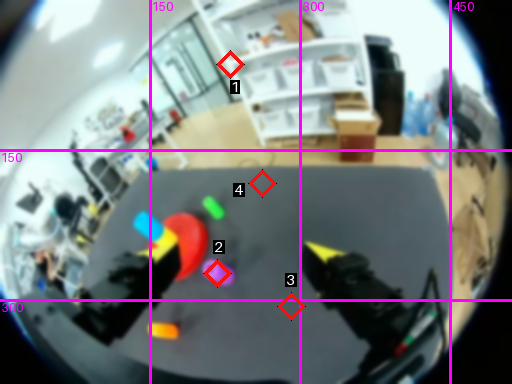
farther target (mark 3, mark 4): mark 4
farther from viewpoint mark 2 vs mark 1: mark 1
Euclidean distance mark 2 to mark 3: 5.1 inches
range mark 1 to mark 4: 52.5 inches
